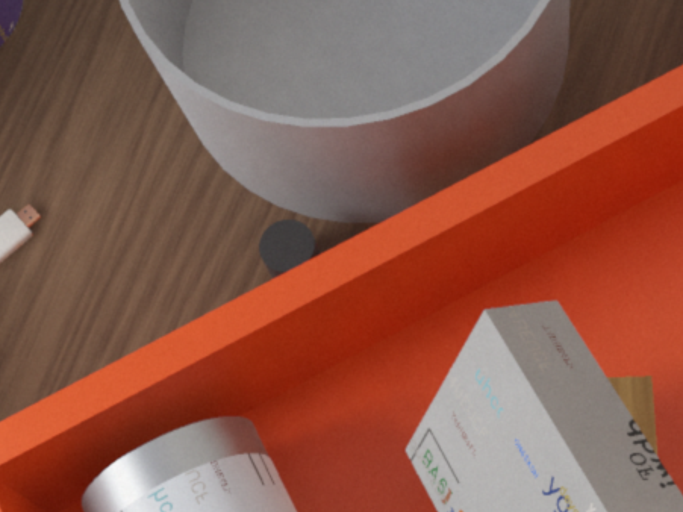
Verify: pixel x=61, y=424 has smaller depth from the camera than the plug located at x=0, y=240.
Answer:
yes
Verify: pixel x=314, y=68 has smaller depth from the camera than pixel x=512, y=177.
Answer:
no
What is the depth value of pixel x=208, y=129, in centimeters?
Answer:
~59.1 cm
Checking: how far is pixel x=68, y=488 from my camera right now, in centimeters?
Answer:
~58.2 cm
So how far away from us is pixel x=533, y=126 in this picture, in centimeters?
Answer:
~61.7 cm
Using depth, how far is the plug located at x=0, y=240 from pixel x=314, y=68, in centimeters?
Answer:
~14.4 cm
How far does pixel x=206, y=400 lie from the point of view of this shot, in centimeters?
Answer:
~57.1 cm
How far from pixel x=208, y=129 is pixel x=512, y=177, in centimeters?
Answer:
~12.2 cm
